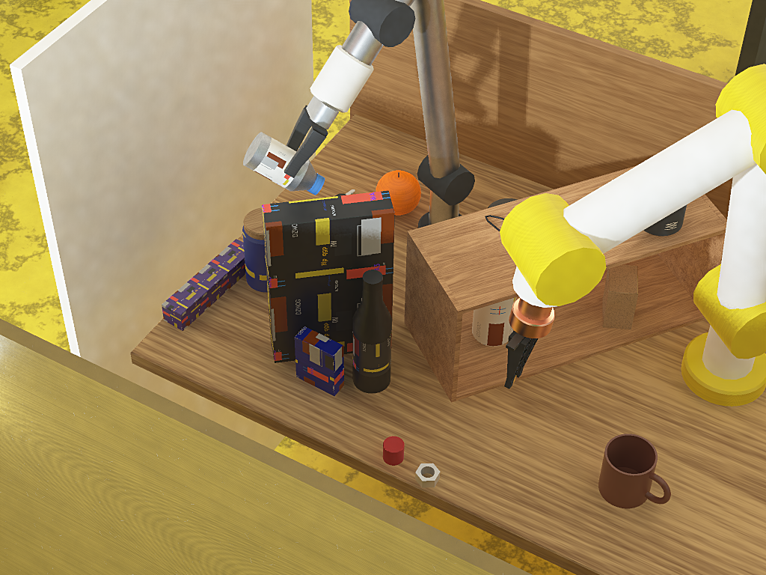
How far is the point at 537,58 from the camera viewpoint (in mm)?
2458

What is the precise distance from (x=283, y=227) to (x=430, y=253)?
0.785 feet

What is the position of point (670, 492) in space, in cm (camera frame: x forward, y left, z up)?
(209.6, -41.5, -29.5)

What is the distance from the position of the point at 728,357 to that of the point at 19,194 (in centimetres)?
230.3

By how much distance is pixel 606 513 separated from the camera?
7.006ft

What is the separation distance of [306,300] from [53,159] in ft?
1.42

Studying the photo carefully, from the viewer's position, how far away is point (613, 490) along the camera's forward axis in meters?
2.12

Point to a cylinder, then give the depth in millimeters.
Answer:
(393, 451), 2170 millimeters

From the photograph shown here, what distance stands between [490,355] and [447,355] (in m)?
0.13

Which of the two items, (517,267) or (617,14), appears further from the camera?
(617,14)

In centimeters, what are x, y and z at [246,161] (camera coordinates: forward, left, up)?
(213.9, 20.1, 18.5)

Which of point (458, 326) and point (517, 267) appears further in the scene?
point (458, 326)

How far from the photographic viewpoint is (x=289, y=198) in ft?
8.55

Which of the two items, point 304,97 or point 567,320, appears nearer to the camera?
point 567,320

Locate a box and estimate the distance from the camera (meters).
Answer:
(325, 264), 2.193 meters

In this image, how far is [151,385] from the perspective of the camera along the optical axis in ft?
8.80

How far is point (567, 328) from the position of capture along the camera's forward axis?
2.38m

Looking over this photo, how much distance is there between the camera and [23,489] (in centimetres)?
195.2

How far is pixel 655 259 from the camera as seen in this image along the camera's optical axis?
2496mm
